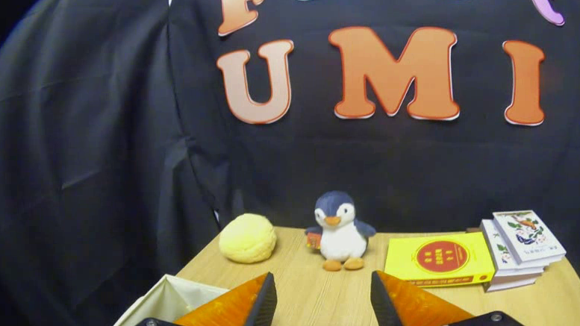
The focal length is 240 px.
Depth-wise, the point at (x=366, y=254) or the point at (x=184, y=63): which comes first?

The point at (x=366, y=254)

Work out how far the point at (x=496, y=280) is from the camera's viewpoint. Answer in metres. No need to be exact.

0.32 metres

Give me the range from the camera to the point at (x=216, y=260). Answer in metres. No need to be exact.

0.67 metres

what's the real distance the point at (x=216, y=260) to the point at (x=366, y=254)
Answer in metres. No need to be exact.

0.45 metres

